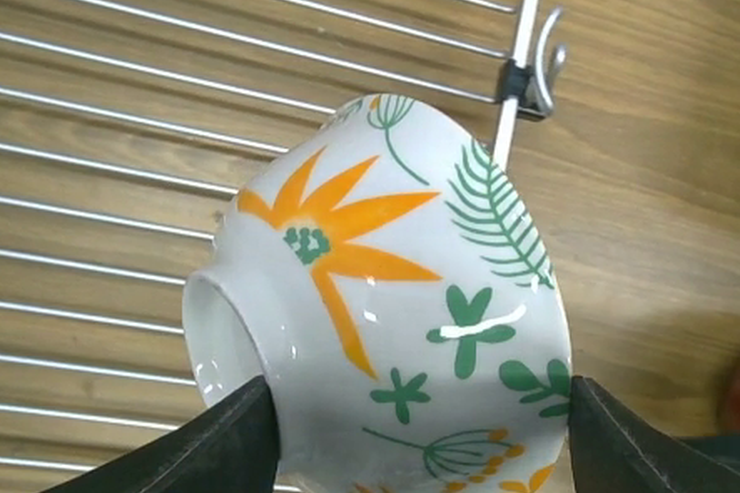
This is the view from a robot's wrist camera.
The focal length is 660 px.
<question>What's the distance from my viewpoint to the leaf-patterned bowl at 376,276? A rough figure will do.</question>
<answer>around 12 cm</answer>
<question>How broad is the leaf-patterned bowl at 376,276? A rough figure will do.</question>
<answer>around 9 cm</answer>
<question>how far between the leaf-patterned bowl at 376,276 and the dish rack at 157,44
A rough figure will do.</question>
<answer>around 29 cm</answer>
